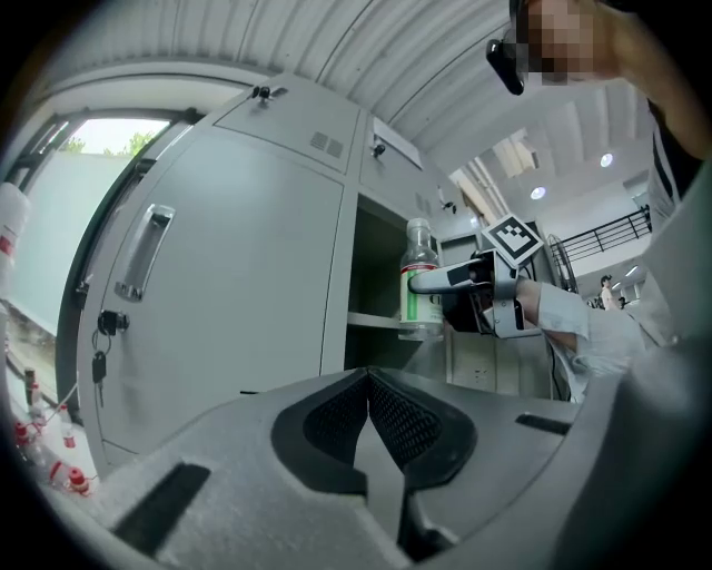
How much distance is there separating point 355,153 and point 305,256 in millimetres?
289

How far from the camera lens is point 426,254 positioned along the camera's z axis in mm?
238

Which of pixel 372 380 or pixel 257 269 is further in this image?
pixel 257 269

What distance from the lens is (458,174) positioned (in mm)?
3223

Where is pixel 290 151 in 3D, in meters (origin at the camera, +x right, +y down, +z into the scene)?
(-0.116, -0.224, 0.227)

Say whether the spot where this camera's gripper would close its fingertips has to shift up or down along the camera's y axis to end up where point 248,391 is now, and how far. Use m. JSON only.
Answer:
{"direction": "down", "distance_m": 0.052}

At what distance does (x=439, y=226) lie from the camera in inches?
17.33

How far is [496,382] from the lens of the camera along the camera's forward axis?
244 millimetres

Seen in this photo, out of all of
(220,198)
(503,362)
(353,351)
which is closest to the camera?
(220,198)

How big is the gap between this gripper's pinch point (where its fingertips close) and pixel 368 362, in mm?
484

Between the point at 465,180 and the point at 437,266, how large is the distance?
15.469 ft

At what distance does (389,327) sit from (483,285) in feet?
0.608

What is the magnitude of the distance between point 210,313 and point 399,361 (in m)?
0.449

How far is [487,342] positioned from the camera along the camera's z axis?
0.928 feet

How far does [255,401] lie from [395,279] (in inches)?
20.30

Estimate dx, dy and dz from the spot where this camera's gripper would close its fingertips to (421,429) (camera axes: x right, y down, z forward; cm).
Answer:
(1.8, 0.7, -5.5)

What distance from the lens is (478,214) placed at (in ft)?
13.561

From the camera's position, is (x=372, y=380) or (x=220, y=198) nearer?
(x=372, y=380)

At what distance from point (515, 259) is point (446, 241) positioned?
25.2 cm

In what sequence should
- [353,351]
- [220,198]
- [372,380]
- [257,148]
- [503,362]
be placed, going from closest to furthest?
1. [372,380]
2. [220,198]
3. [257,148]
4. [503,362]
5. [353,351]

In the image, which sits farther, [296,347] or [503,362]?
[503,362]

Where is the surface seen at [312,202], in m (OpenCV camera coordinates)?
(-0.070, -0.122, 0.227)

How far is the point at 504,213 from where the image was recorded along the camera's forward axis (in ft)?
13.663

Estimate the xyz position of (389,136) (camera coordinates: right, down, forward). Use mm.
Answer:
(100, -495, 447)

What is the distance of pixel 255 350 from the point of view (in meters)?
0.148

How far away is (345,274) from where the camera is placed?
0.229 m

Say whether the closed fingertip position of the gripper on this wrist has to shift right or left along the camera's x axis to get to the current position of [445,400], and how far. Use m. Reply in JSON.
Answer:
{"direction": "right", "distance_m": 0.029}
